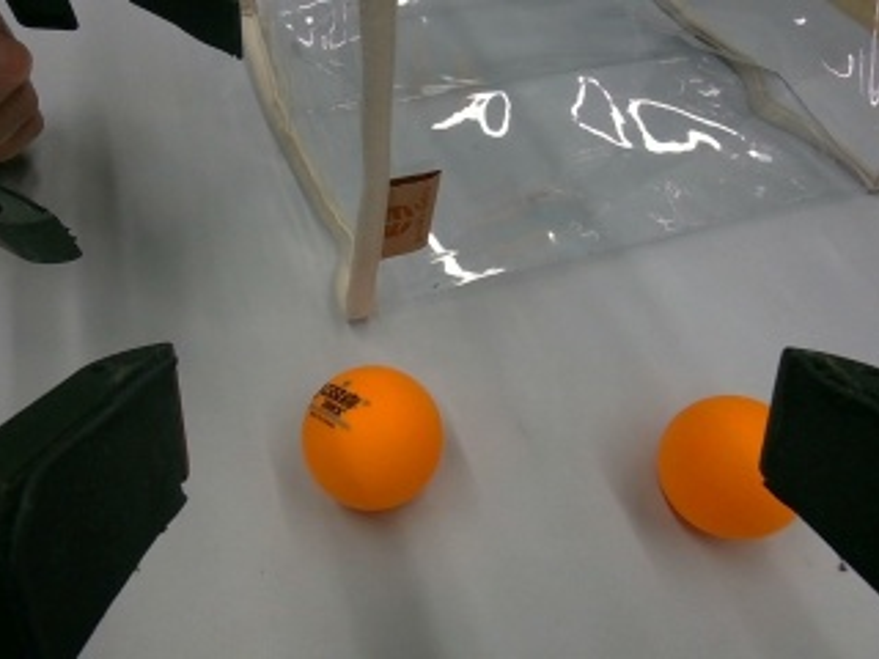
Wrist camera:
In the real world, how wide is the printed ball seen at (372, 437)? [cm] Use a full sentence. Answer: The width across the printed ball seen at (372, 437) works out to 3.7 cm.
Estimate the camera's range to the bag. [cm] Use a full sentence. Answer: The camera's distance to the bag comes out to 14.6 cm.
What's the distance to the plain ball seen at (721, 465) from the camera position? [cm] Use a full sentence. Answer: From the lens, the plain ball seen at (721, 465) is about 15.8 cm away.
